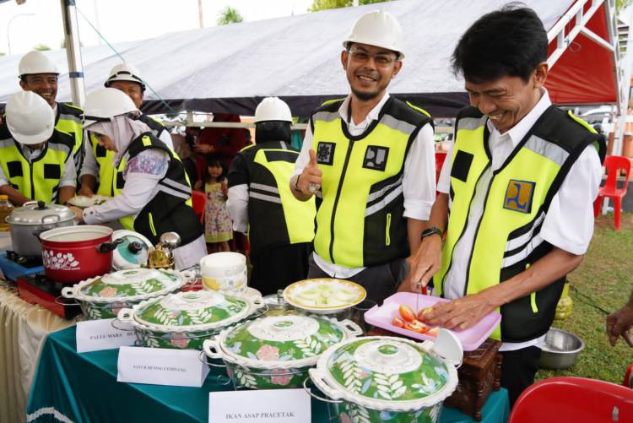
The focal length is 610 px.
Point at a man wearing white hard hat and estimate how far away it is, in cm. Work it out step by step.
Location: (369, 165)
Opposite edges: (369, 297), (374, 11)
Size in pixels = sqrt((374 - 369)**2 + (297 - 11)**2) = 286 px
Physical size ~ 102.3 cm
Depth = focal length * physical size / size in pixels = 610 * 102.3 / 286 = 218.2 cm
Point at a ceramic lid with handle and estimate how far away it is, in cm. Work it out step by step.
Location: (389, 371)
Opposite edges: (310, 373), (455, 370)
Size in pixels = sqrt((455 - 310)**2 + (373 - 370)**2) = 145 px
Physical size ~ 31.5 cm
Depth = focal length * physical size / size in pixels = 610 * 31.5 / 145 = 132.5 cm
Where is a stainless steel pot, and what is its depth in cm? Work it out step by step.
Location: (35, 225)
Opposite edges: (11, 241), (65, 206)
Size in pixels = sqrt((65 - 11)**2 + (241 - 206)**2) = 64 px
Physical size ~ 23.6 cm
Depth = focal length * physical size / size in pixels = 610 * 23.6 / 64 = 224.9 cm
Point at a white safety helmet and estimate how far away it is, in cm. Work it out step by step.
Location: (377, 31)
Opposite edges: (352, 27), (402, 36)
Size in pixels = sqrt((402 - 352)**2 + (36 - 27)**2) = 51 px
Physical size ~ 17.4 cm
Depth = focal length * physical size / size in pixels = 610 * 17.4 / 51 = 208.1 cm
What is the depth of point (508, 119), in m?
1.77
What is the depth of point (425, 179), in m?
2.11
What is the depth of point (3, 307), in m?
2.18
